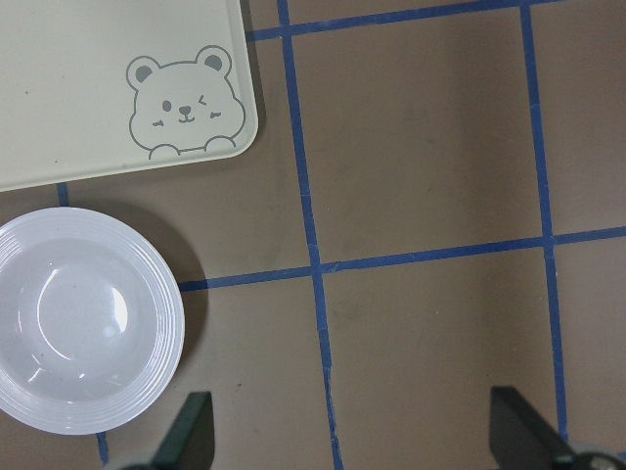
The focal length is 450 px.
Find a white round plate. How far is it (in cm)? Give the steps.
Pixel: (92, 317)
Edge pixels: (91, 211), (91, 432)
Size in pixels = 432 − 211 = 221 px
Physical size ≈ 22.1 cm
Depth = focal length × physical size ÷ size in pixels = 450 × 22.1 ÷ 221 = 45.0 cm
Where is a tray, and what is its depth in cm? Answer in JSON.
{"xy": [115, 87], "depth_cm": 45.1}
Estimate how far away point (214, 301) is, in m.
0.472
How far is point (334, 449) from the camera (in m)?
0.485
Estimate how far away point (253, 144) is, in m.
0.457
